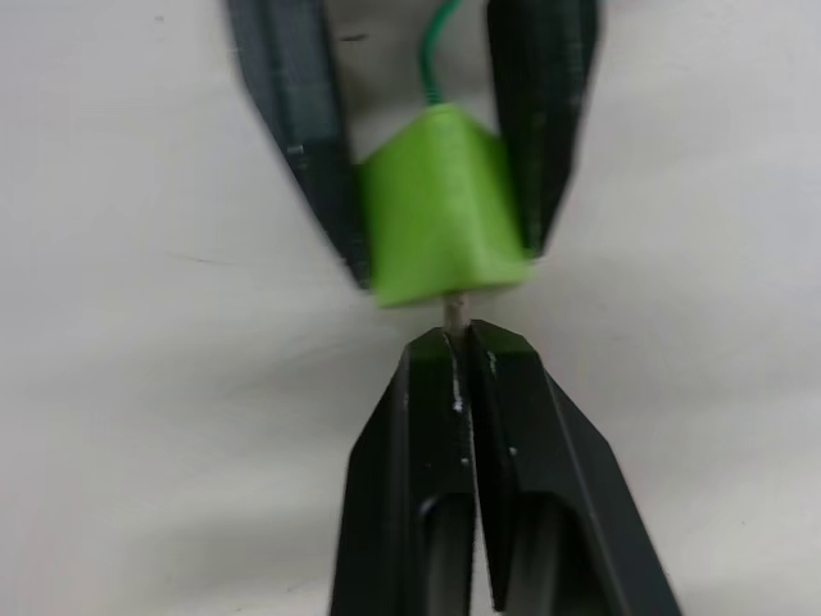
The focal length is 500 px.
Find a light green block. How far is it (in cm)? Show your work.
Position in the image: (438, 195)
Opposite edges: (422, 115), (453, 290)
Span in the image = √((453 - 422)² + (290 - 115)²) = 178 px
Physical span ≈ 2.8 cm
Distance = focal length × physical span / span in the image = 500 × 2.8 / 178 = 7.9 cm
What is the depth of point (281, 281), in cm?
10.2
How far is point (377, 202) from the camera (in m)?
0.09
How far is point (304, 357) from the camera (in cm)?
10.1
